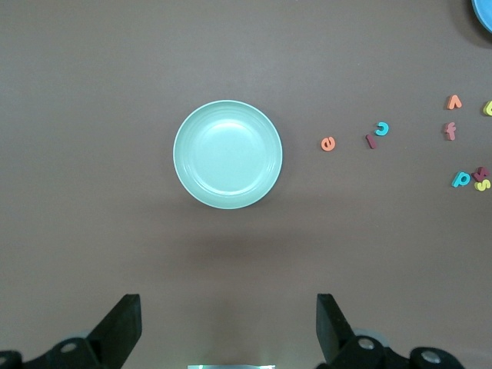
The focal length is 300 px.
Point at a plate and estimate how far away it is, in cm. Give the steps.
Location: (227, 145)
Opposite edges: (173, 154), (281, 154)
Size in pixels = 281 - 173 = 108 px
Actual size ~ 19.7 cm
Depth = focal length * actual size / size in pixels = 300 * 19.7 / 108 = 54.7 cm
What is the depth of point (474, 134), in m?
0.561
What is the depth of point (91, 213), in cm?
58.4
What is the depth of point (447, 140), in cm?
56.2
